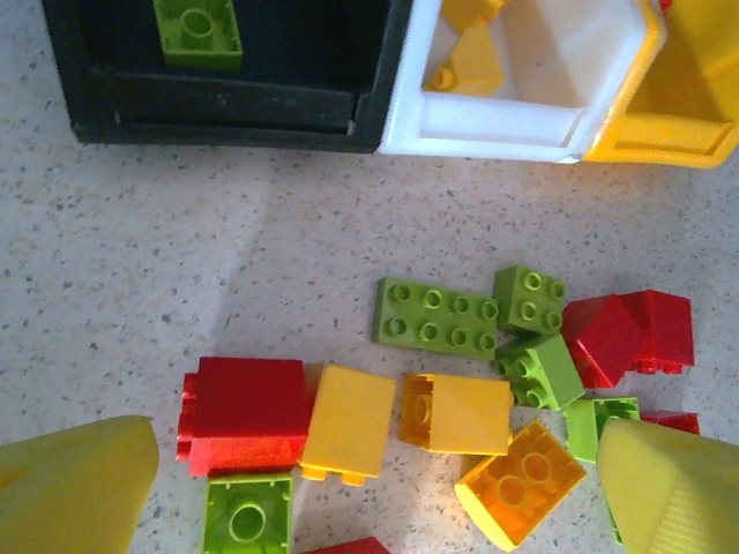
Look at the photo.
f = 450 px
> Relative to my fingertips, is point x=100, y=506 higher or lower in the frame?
lower
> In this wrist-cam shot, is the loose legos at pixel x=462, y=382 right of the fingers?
yep
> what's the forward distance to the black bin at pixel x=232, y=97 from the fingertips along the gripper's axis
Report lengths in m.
approximately 0.116 metres
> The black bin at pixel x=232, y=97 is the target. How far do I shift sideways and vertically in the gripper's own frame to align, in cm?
5.6 centimetres to the left and 5.6 centimetres up
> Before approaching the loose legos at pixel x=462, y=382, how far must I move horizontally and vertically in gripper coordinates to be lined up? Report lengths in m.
0.037 metres to the right and 0.055 metres down
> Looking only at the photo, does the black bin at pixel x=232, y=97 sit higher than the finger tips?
yep
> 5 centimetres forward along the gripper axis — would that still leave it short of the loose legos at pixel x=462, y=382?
yep
